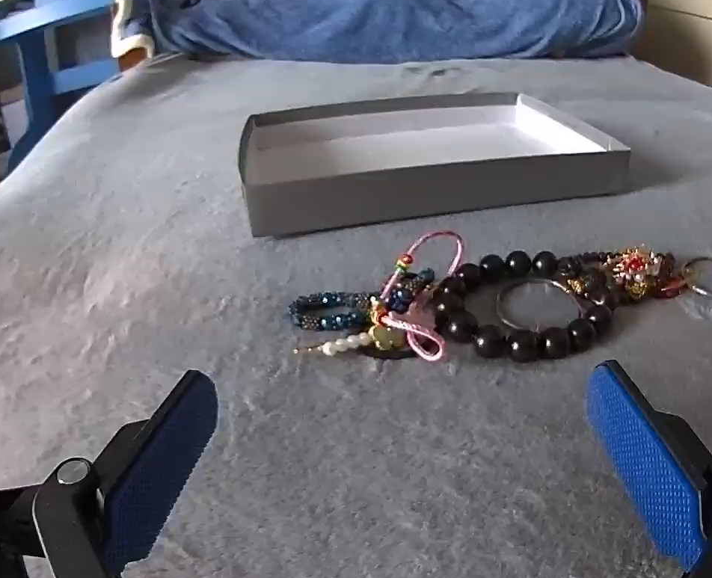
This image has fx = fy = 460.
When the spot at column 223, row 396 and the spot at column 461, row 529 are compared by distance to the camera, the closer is the spot at column 461, row 529.
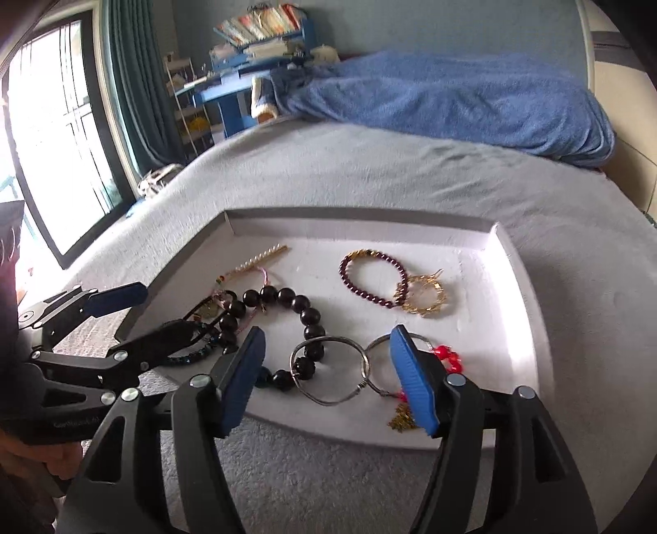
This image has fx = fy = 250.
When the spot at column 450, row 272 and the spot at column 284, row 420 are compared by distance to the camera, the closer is the spot at column 284, row 420.
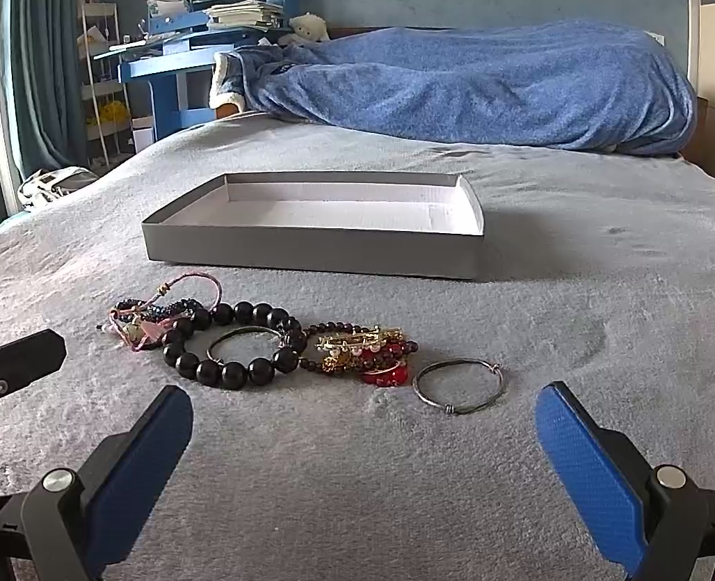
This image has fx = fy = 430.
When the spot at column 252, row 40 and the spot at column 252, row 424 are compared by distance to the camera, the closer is the spot at column 252, row 424.
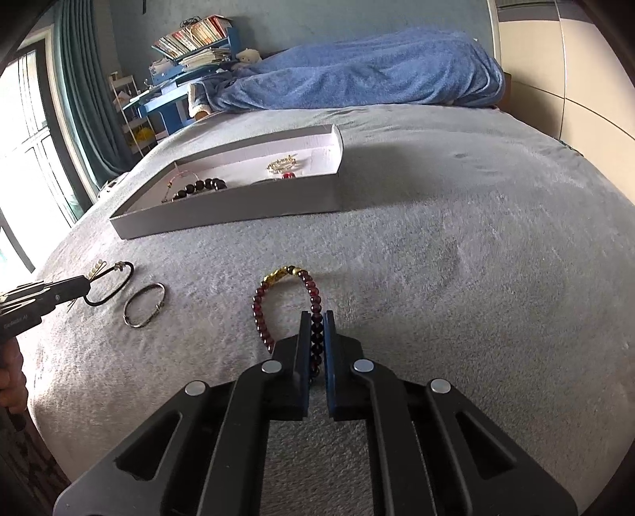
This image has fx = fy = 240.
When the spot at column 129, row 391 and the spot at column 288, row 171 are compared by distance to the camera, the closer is the spot at column 129, row 391.
